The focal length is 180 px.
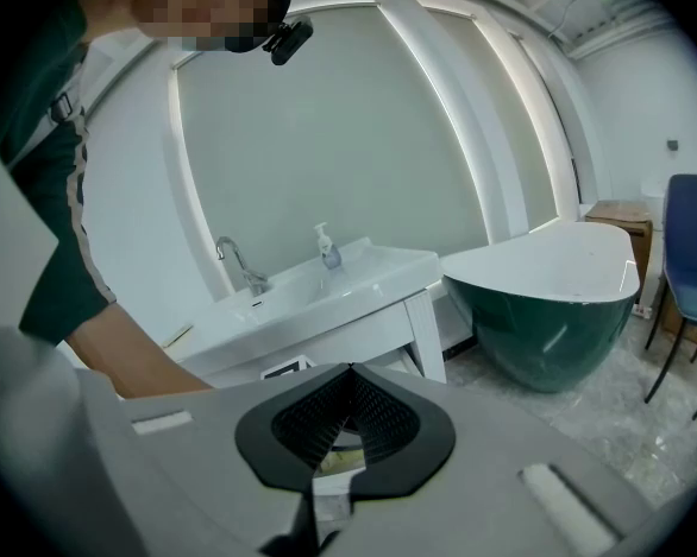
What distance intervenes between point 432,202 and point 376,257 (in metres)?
0.62

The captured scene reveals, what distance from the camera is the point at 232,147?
731mm

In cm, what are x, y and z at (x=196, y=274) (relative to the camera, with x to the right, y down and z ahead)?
(-70.9, -1.7, 70.0)

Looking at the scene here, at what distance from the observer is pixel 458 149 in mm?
839

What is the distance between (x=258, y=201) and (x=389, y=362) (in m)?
0.91

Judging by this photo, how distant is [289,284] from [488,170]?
1208mm

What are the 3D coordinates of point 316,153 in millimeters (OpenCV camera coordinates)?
(-160, -626, 791)

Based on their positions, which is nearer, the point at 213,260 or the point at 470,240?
the point at 213,260

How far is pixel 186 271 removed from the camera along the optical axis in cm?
69.1

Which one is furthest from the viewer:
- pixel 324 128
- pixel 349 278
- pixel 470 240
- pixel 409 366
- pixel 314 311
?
pixel 470 240

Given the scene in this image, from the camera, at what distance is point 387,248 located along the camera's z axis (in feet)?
1.78

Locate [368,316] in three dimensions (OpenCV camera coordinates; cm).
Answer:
(3.4, 6.6, 30.6)

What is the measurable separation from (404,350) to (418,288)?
0.609 ft

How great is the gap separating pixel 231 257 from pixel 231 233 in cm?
12.5

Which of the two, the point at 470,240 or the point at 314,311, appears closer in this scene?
the point at 314,311

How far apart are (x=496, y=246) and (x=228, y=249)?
1391mm

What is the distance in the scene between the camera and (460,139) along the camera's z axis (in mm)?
818

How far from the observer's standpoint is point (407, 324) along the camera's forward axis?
1.049 feet

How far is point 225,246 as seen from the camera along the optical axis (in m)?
0.84

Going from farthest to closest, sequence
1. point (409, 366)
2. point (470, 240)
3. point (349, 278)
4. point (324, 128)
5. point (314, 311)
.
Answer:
point (470, 240) → point (324, 128) → point (349, 278) → point (409, 366) → point (314, 311)

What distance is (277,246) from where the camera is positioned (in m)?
0.88

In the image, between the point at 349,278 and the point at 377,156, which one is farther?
the point at 377,156

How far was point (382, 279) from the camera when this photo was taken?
0.29 m
